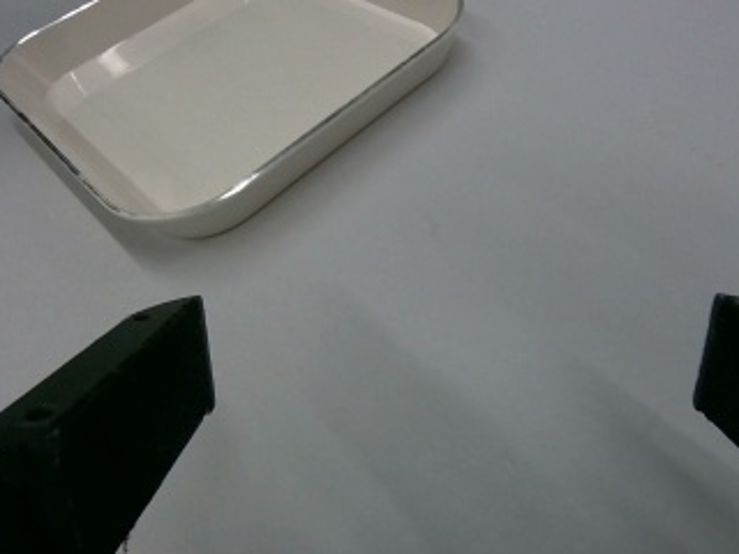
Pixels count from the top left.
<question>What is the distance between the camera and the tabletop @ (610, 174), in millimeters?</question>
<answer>151</answer>
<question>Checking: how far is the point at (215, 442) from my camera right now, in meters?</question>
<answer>0.13</answer>
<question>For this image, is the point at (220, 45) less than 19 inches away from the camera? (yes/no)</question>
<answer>Yes</answer>
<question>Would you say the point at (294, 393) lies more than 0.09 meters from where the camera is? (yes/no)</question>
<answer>Yes</answer>
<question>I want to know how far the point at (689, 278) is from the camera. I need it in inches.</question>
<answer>5</answer>
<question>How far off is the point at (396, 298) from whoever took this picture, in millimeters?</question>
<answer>139</answer>
